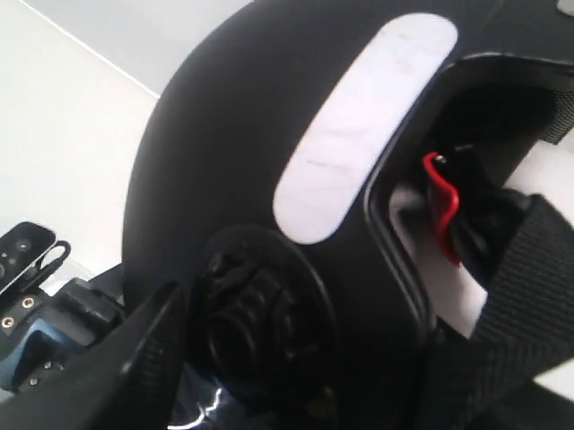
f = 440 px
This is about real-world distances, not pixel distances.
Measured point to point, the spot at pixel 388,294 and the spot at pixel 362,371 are 0.018m apart.
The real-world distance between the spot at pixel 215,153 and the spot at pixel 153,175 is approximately 0.022m.
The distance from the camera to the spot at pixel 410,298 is 0.088m.
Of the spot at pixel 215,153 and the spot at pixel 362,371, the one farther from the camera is the spot at pixel 215,153.
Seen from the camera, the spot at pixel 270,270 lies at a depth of 0.100m.
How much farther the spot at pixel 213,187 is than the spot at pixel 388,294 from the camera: 0.022m.
